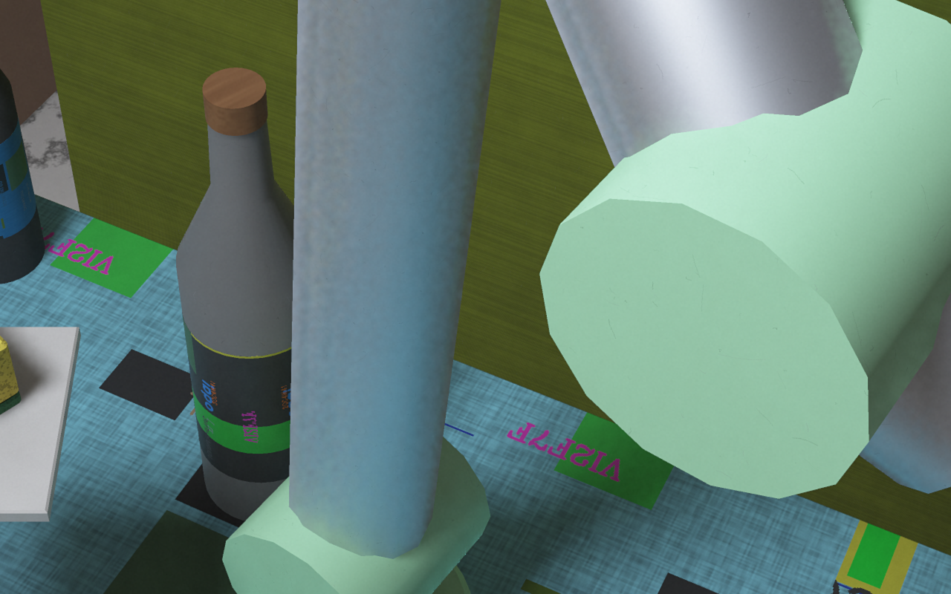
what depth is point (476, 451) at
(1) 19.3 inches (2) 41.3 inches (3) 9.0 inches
2
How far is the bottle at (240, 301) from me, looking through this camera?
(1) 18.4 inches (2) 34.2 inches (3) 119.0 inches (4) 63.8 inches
2
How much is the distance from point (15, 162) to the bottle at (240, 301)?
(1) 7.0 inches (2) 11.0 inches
2
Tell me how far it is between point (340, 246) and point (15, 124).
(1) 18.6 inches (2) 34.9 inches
1
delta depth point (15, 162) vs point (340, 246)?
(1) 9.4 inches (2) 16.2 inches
2
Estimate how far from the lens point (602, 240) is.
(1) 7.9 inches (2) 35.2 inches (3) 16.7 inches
3
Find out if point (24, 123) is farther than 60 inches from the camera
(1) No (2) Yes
2
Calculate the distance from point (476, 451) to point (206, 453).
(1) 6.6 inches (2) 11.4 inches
1
